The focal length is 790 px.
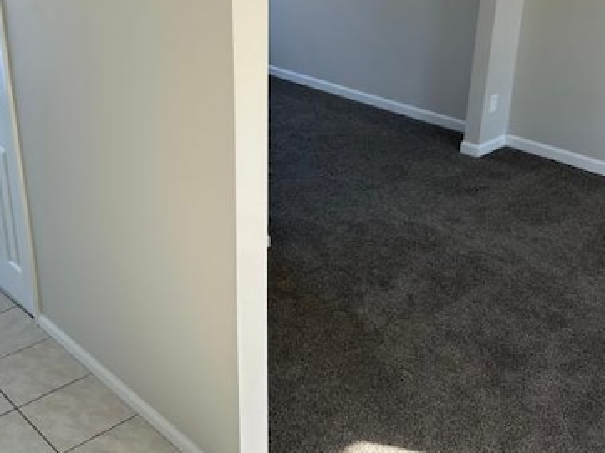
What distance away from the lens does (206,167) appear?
2.19m

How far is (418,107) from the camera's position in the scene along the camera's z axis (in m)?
5.93

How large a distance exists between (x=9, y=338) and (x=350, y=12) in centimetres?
389

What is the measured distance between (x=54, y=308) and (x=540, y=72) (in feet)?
11.1

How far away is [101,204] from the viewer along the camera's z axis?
2.72 metres

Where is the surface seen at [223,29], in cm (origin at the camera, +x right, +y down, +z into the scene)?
(-20, -50, 196)

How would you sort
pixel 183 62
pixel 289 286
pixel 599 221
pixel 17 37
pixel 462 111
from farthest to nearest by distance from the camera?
1. pixel 462 111
2. pixel 599 221
3. pixel 289 286
4. pixel 17 37
5. pixel 183 62

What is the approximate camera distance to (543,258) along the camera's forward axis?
159 inches

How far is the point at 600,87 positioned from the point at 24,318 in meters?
3.55

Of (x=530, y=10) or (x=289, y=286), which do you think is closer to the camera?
(x=289, y=286)

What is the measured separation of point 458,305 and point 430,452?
96 centimetres

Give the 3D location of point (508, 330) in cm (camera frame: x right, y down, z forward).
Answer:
(89, 44, 344)

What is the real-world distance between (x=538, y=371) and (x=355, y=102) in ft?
11.7

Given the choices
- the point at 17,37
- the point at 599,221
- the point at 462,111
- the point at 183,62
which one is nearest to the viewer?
the point at 183,62

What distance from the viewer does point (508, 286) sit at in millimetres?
3770

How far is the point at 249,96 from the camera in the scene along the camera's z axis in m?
2.05

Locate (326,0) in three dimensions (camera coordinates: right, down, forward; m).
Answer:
(0.20, -1.83, 6.26)

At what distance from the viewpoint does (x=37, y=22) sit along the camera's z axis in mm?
2696

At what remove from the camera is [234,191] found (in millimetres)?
2130

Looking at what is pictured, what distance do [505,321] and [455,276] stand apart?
42cm

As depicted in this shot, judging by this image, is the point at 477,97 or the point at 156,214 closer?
the point at 156,214

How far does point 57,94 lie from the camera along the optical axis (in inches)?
108
